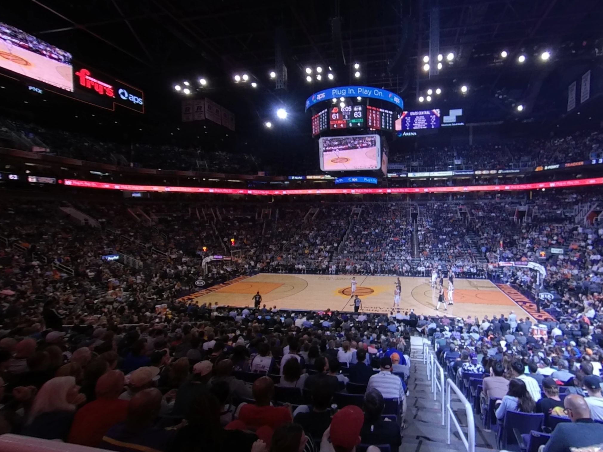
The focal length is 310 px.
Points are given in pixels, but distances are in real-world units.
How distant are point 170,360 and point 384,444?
4566mm

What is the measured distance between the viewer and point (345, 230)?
35147 millimetres

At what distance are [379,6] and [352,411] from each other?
1705cm

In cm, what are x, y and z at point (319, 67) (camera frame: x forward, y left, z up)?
(1824, -130, 935)

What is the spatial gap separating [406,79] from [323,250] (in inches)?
739

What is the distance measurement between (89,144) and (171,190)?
855cm

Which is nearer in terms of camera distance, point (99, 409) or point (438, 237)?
point (99, 409)

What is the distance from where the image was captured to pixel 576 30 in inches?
572

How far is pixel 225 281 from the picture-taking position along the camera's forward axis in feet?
88.8

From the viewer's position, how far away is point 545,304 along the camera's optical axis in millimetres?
15046

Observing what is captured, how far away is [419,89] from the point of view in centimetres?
2138

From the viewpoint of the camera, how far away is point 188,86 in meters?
24.4

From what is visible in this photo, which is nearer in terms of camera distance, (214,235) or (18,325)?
(18,325)

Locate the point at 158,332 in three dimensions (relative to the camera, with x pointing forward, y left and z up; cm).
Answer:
(796, 322, -252)

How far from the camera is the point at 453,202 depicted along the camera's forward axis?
36.4 metres

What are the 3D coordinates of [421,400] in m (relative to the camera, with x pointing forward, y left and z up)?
(5.65, -2.38, -3.39)

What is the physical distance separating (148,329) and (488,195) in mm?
38868

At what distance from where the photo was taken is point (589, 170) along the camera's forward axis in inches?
1004

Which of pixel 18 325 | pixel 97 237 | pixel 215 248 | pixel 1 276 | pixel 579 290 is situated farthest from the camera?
pixel 215 248

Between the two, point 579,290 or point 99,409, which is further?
point 579,290

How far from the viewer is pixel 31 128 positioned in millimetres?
26757

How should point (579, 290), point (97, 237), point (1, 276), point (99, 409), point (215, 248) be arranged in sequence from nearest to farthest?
point (99, 409) → point (579, 290) → point (1, 276) → point (97, 237) → point (215, 248)

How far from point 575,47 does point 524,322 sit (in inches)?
680
